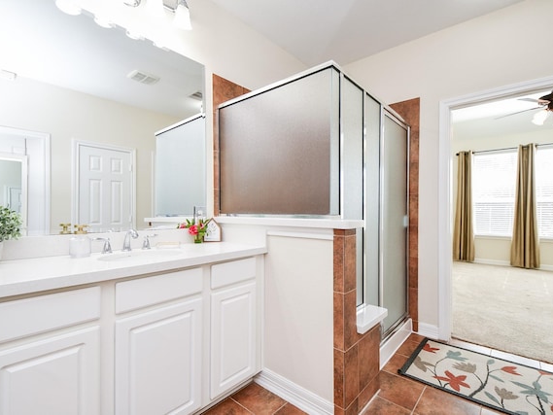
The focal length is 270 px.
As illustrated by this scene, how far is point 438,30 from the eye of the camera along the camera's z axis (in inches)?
91.0

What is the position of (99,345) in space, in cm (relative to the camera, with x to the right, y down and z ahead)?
(-69, 54, 109)

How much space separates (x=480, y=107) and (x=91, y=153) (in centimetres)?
472

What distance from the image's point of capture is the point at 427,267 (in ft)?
7.83

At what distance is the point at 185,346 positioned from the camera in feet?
4.39

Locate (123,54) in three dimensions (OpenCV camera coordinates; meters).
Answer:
(-0.94, -0.94, 1.71)

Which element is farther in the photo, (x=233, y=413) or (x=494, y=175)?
(x=494, y=175)

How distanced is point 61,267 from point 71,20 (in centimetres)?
133

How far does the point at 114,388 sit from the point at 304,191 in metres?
1.26

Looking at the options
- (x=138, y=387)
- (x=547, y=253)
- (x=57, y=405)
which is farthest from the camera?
(x=547, y=253)

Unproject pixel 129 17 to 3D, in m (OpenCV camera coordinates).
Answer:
(-0.90, -1.18, 1.71)

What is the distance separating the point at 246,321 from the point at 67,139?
141 centimetres

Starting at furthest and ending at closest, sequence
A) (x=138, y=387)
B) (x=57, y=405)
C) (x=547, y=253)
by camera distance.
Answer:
(x=547, y=253) → (x=138, y=387) → (x=57, y=405)

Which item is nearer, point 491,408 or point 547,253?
point 491,408

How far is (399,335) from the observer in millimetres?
2216

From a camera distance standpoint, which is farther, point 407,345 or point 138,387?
point 407,345

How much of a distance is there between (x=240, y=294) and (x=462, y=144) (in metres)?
6.06

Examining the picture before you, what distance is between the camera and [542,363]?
1.88 m

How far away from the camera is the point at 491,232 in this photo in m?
5.32

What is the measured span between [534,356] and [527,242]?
152 inches

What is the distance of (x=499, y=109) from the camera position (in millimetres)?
3902

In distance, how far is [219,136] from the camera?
7.01ft

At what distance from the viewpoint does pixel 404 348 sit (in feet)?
7.07
